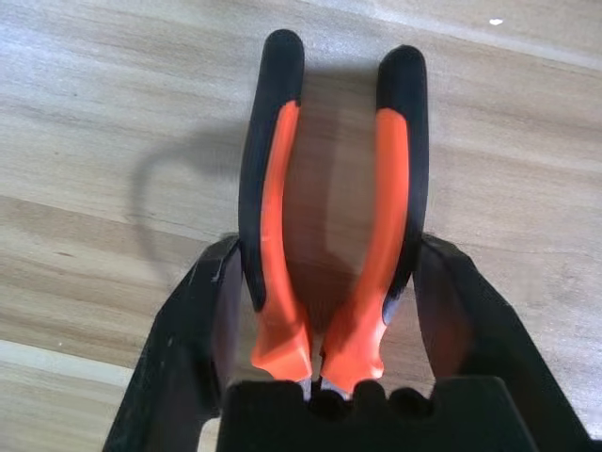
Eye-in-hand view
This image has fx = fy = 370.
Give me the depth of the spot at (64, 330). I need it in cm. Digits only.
13.4
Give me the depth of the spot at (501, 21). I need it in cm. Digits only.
9.9
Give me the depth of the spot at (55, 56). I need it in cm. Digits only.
11.2
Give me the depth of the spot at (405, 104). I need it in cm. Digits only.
9.8
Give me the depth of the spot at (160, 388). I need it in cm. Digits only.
6.5
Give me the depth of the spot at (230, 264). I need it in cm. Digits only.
10.1
